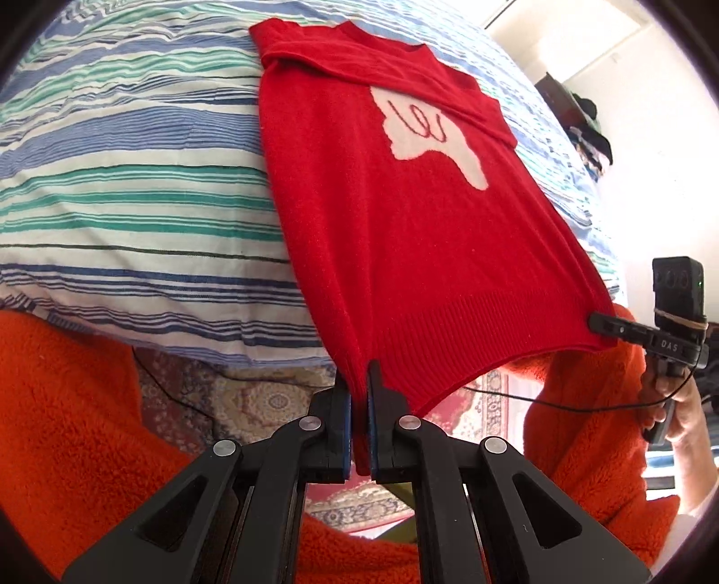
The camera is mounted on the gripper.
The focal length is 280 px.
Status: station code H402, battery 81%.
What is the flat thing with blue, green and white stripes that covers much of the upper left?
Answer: A striped bed cover or sheet
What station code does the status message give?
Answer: The station code is H402.
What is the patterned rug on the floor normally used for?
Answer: It is used to cover and decorate a floor.
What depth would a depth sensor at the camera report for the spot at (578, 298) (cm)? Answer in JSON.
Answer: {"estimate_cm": 20.7}
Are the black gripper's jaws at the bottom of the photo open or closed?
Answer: Closed
